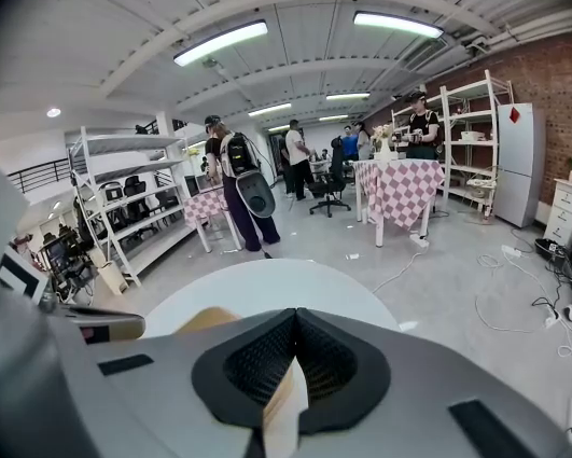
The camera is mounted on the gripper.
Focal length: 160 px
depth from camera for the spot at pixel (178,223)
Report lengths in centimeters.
approximately 312 cm

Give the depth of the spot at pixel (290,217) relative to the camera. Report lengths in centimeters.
approximately 272 cm

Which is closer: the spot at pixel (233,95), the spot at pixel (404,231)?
the spot at pixel (404,231)

